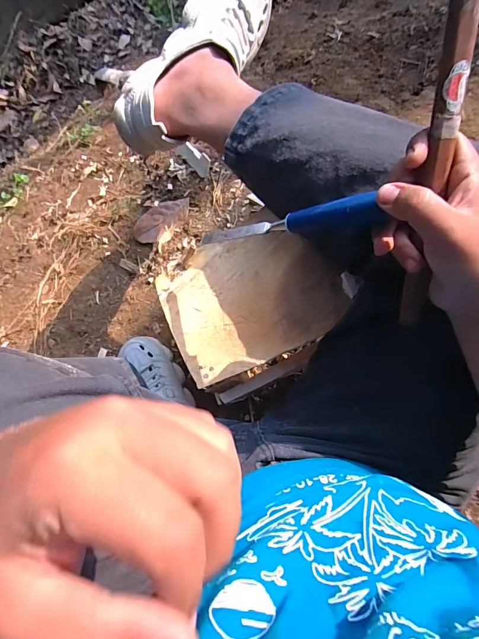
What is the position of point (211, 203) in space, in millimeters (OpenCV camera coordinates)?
(-56, -234, 732)

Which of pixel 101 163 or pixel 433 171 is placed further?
pixel 101 163

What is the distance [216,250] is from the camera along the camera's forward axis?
466mm

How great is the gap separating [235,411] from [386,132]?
1.573 feet

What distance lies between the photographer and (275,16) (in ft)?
4.140

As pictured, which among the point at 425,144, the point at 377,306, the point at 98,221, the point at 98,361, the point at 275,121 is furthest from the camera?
the point at 98,221

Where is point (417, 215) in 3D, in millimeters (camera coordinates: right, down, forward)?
(119, -69, 243)

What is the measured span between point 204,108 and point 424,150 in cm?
27.6

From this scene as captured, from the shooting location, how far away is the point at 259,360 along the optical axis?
437 mm

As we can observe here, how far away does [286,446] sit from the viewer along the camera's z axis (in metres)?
0.376

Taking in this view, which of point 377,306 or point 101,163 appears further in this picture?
point 101,163

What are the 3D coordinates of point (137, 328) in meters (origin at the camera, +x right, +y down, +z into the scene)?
(-0.199, 0.017, 0.715)

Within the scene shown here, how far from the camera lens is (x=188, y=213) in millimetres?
745

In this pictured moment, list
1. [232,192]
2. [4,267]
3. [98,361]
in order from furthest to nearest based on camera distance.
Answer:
[4,267] → [232,192] → [98,361]

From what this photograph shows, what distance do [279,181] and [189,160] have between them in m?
0.450

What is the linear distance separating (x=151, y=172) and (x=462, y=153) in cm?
72.2

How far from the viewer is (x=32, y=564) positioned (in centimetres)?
12.3

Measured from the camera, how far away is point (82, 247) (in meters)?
0.806

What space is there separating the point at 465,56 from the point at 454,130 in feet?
0.145

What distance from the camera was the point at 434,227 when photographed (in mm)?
244

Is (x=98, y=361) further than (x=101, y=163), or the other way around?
(x=101, y=163)

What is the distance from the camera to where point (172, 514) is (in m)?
0.114

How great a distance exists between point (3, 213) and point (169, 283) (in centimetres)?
107.2
